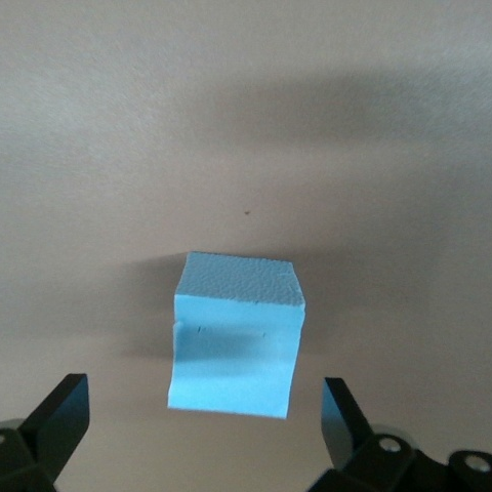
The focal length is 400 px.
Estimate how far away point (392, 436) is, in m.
0.11
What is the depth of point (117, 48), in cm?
18.7
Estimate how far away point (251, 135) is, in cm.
19.9
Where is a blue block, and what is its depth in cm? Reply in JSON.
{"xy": [240, 306], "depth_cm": 17.1}
